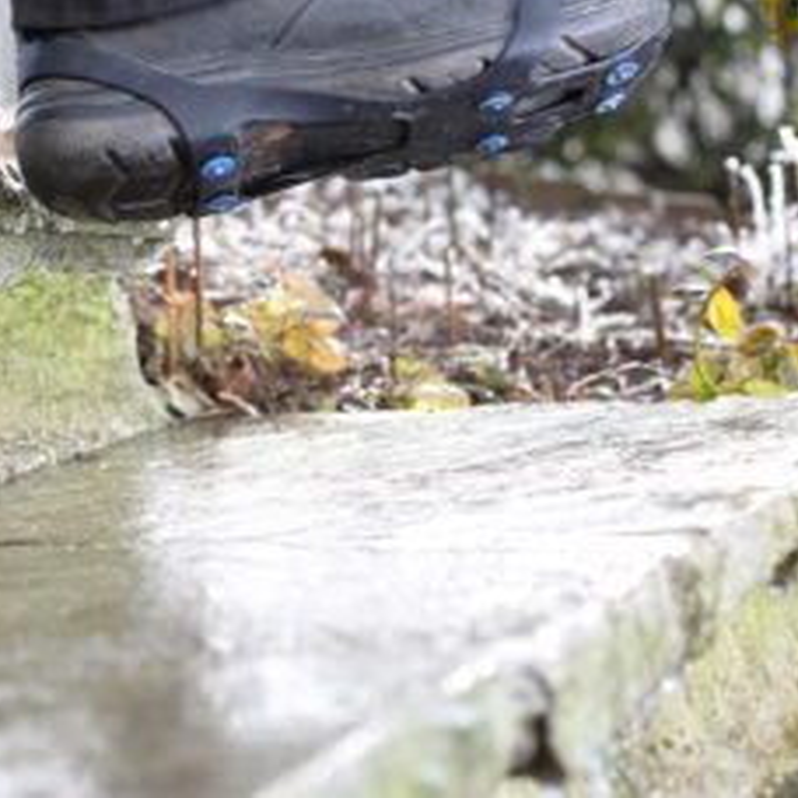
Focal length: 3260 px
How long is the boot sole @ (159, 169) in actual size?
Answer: 0.28 metres
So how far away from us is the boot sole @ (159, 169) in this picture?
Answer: 1.45 metres
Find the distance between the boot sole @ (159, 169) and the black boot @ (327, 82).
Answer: 0.09 metres
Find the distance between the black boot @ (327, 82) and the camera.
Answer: 1.46 metres
